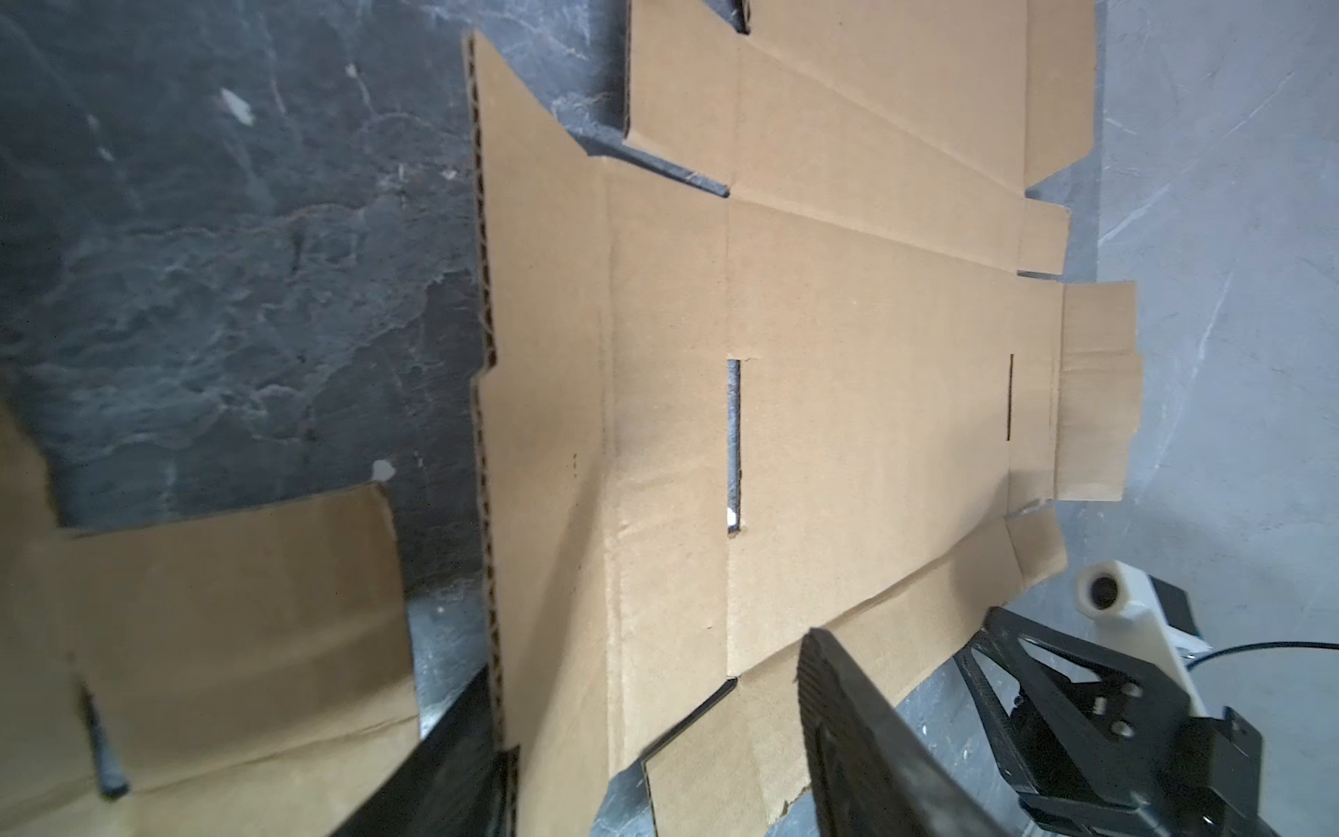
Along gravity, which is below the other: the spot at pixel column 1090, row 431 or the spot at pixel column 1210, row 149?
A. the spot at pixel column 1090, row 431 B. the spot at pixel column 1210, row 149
A. the spot at pixel column 1090, row 431
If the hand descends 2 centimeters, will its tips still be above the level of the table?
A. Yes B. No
A. Yes
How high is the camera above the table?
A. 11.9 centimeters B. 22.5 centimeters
A. 11.9 centimeters
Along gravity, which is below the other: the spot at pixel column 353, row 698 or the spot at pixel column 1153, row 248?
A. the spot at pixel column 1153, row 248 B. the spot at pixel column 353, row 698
B. the spot at pixel column 353, row 698
